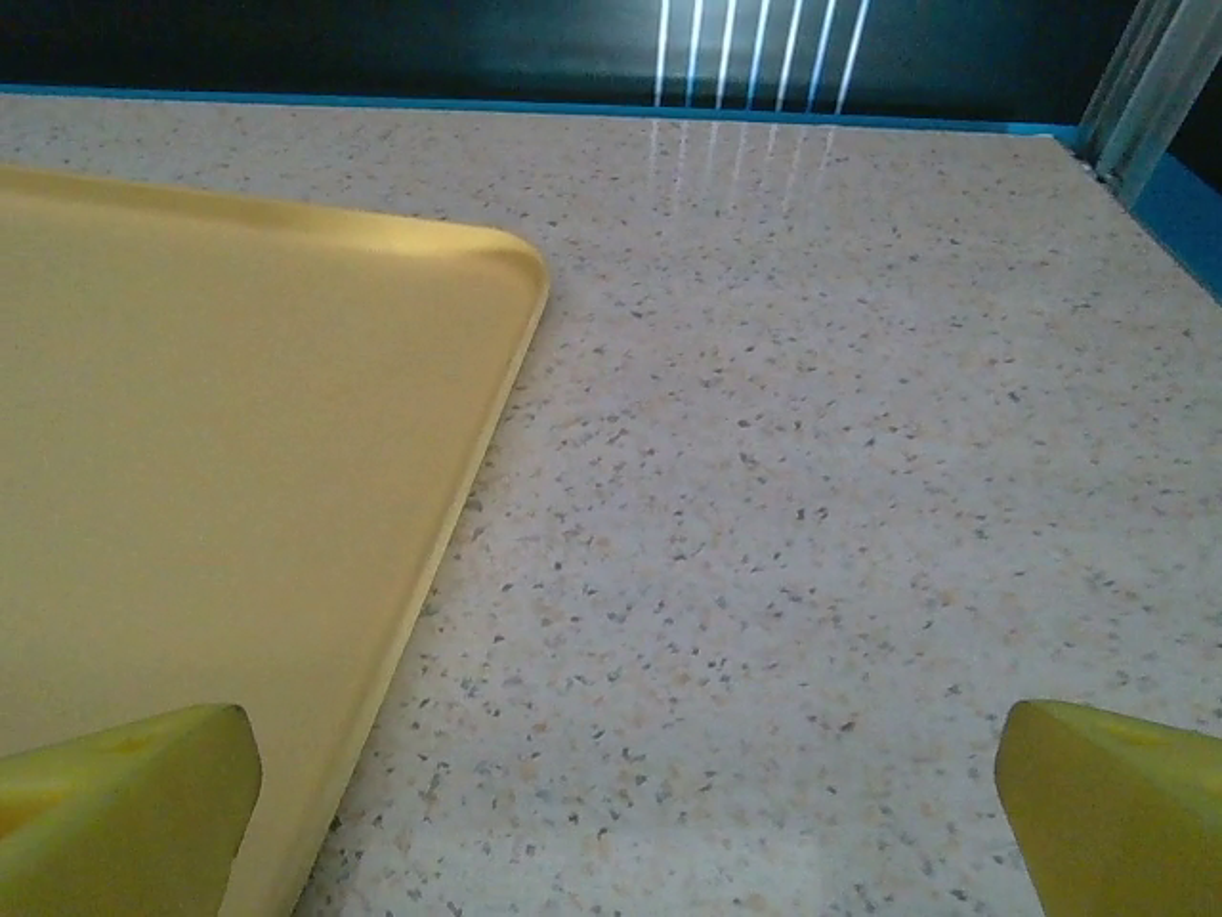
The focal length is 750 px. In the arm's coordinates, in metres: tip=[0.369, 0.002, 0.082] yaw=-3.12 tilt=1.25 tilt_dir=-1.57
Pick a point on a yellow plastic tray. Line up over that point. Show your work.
Yellow plastic tray: pixel (256, 390)
Spot straight below the gripper: (601, 913)
Gap right in the picture ≈ -0.112 m
Gap up in the picture ≈ 0.144 m
Picture right, in the arm's axes = (cos(yaw), sin(yaw)) = (cos(-3.12), sin(-3.12)) = (-1.000, -0.022)
Picture up, in the arm's axes = (-sin(yaw), cos(yaw)) = (0.022, -1.000)
Move = gap right × picture right + gap up × picture up = -0.112 × (-1.000, -0.022) + 0.144 × (0.022, -1.000) = (0.115, -0.142) m
Goal = tip + move = (0.369, 0.002) + (0.115, -0.142) = (0.484, -0.140) m
Distance to move = √(0.115² + (-0.142)²) = 0.183 m
Lined up before moving (within 0.02 m)? 0.183 ≥ 0.02, so no
